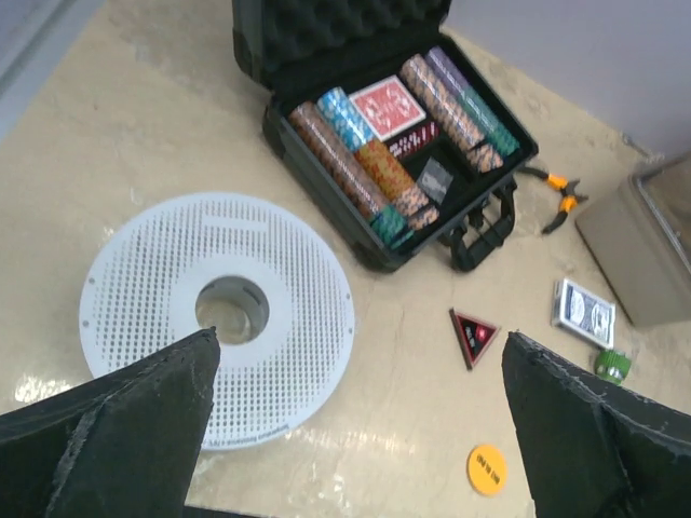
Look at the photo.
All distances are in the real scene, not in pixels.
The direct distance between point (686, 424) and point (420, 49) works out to 24.1 in.
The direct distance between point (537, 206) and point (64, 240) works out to 22.3 in.
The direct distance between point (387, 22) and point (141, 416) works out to 22.1 in.
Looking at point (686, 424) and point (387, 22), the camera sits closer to point (686, 424).
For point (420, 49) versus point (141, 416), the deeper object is point (420, 49).
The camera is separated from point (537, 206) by 25.4 in.
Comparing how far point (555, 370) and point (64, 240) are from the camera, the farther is point (64, 240).
